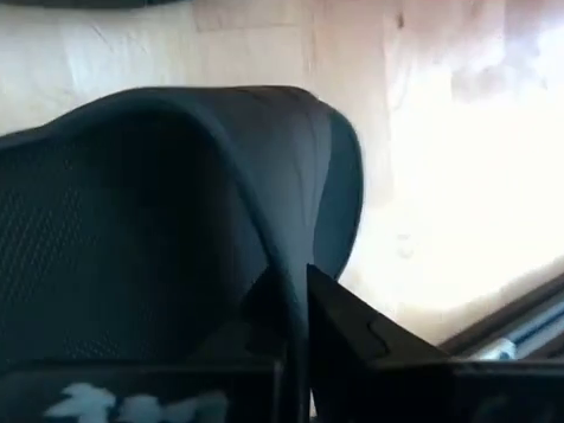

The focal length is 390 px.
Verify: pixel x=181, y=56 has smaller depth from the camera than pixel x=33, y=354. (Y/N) N.
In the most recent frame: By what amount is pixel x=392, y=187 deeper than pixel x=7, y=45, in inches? 3.9 inches.
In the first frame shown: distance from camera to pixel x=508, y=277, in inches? 11.5 inches.
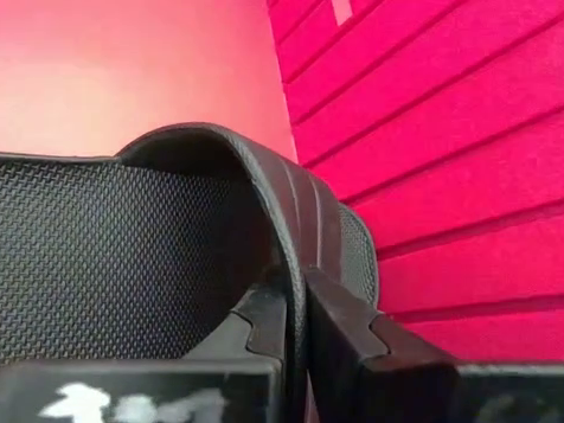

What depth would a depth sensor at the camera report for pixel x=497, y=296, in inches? 6.3 inches.
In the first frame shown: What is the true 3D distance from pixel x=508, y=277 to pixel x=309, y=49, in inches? 9.0 inches.
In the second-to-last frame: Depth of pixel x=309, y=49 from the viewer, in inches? 6.8 inches.
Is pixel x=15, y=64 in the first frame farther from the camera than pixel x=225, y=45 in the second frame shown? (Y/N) N.
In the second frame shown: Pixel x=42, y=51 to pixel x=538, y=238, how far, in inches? 8.5 inches.
